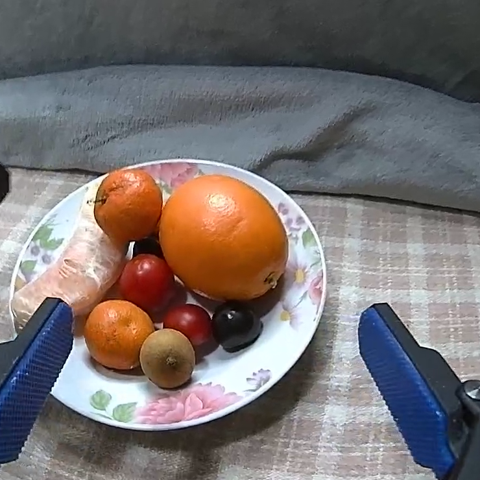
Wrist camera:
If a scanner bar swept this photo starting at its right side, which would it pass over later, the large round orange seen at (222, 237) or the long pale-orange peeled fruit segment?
the long pale-orange peeled fruit segment
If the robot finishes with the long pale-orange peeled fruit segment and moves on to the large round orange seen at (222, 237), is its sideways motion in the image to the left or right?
right
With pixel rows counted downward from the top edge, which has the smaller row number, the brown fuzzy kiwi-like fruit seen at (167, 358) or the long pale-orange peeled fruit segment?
the long pale-orange peeled fruit segment
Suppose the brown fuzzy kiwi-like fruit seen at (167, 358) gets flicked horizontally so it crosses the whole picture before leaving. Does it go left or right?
right
